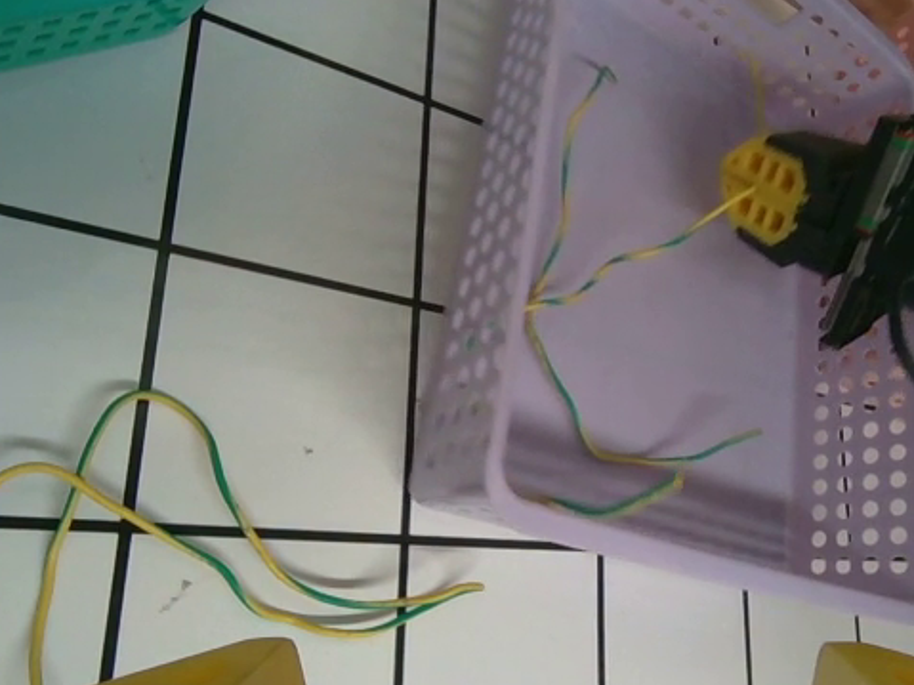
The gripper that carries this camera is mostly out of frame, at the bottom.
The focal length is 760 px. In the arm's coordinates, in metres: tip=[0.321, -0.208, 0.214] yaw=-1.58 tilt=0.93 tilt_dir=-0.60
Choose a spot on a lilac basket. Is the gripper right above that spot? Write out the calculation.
Lilac basket: pixel (693, 350)
Where the gripper would land: (192, 632)
Gap right in the picture ≈ 0.237 m
Gap up in the picture ≈ 0.146 m
Picture right, in the arm's axes = (cos(yaw), sin(yaw)) = (cos(-1.58), sin(-1.58)) = (-0.009, -1.000)
Picture up, in the arm's axes = (-sin(yaw), cos(yaw)) = (1.000, -0.009)
Move = gap right × picture right + gap up × picture up = 0.237 × (-0.009, -1.000) + 0.146 × (1.000, -0.009) = (0.144, -0.238) m
Target = tip + move = (0.321, -0.208) + (0.144, -0.238) = (0.465, -0.446) m
Length of the move = √(0.144² + (-0.238)²) = 0.278 m
Lined up (within 0.02 m)? 0.278 ≥ 0.02, so no
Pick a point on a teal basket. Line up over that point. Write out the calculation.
Teal basket: pixel (23, 0)
Where the gripper would land: (192, 632)
Gap right in the picture ≈ -0.073 m
Gap up in the picture ≈ 0.137 m
Picture right, in the arm's axes = (cos(yaw), sin(yaw)) = (cos(-1.58), sin(-1.58)) = (-0.009, -1.000)
Picture up, in the arm's axes = (-sin(yaw), cos(yaw)) = (1.000, -0.009)
Move = gap right × picture right + gap up × picture up = -0.073 × (-0.009, -1.000) + 0.137 × (1.000, -0.009) = (0.138, 0.072) m
Target = tip + move = (0.321, -0.208) + (0.138, 0.072) = (0.459, -0.136) m
Length of the move = √(0.138² + 0.072²) = 0.156 m
Lined up before the move (within 0.02 m)? 0.156 ≥ 0.02, so no
